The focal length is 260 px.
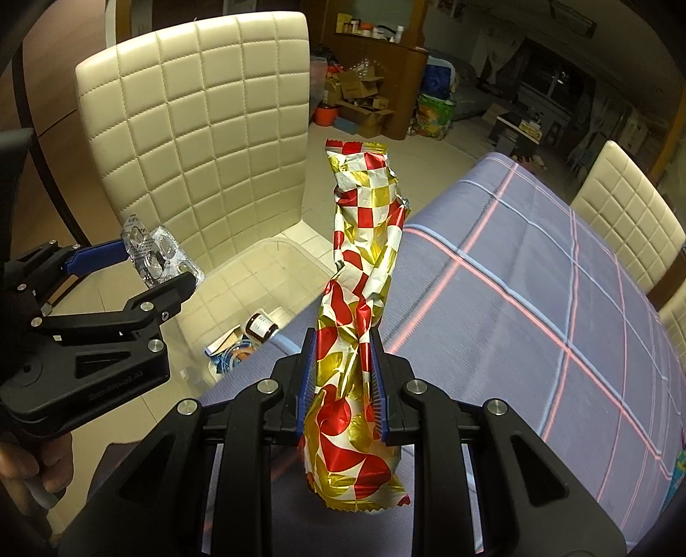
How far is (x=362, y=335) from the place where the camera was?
0.111 metres

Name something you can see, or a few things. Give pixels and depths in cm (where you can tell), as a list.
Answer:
- cloth (536, 309): 21.6 cm
- blister pack (159, 257): 13.8 cm
- bin (275, 265)
- chair (202, 142): 34.1 cm
- wrapper (365, 257): 14.1 cm

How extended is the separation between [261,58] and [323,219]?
107.0 cm

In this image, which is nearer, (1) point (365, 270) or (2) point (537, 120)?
(1) point (365, 270)

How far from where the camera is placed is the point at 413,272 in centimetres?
22.0

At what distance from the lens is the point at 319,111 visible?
1.965 m

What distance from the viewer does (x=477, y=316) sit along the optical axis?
0.202 meters

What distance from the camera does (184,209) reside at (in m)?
0.393

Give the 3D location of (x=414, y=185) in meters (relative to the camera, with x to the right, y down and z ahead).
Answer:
(0.495, -0.611, 1.693)

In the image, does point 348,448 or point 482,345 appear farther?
point 482,345

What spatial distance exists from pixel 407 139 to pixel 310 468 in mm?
2528

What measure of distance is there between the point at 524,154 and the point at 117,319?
11.712 ft

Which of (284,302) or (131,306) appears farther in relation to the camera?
(284,302)

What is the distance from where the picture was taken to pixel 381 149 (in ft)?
0.532

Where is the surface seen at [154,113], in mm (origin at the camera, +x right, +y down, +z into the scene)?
(-265, -227, 248)

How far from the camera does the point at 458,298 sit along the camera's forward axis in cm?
21.0

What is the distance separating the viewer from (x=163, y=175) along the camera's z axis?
1.049ft

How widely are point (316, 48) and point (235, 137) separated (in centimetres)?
223.3
